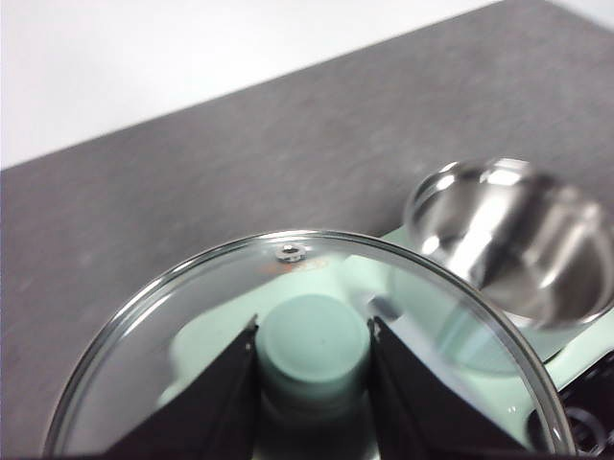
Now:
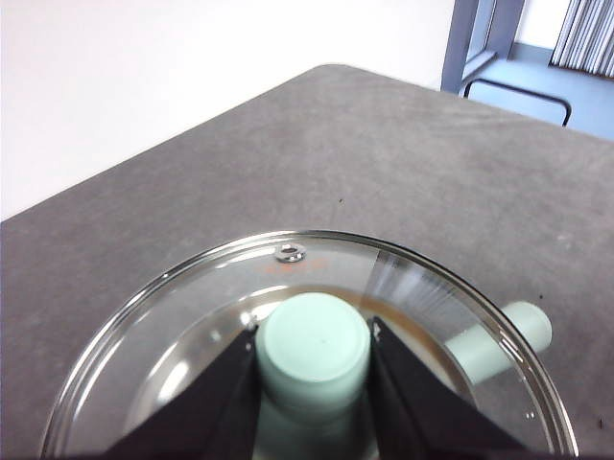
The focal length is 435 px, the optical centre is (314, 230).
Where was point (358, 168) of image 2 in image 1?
[541, 101]
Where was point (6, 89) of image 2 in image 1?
out of view
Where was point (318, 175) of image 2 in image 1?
[502, 100]
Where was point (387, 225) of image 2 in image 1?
[557, 155]
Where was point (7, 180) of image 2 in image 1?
[264, 56]
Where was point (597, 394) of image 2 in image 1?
out of view
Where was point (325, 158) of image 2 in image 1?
[511, 86]
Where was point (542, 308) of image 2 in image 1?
out of view
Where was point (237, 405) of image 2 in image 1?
on the gripper
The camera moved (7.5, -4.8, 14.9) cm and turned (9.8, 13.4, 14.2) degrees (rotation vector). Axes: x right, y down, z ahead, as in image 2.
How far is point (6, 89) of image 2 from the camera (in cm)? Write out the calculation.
Same point in image 1: out of view, so can't triangulate
Depth ≈ 45.3 cm
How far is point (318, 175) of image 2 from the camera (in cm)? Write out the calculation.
Same point in image 1: (502, 100)
Lens distortion: small
Corrected for the turn = (502, 100) rotated by (-9.8, -13.4, -14.2) degrees = (362, 157)
Shift in x = 362 - 318 = 44 px
Pixels from centre = 362 - 314 = 48 px
Depth = (focal length × move right - pixels from centre × move ahead) / shift = (435 × 7.5 - 48 × 14.9) / 44 = (3262.5 - 715.2) / 44 = 2547.3 / 44 = 57.9 cm
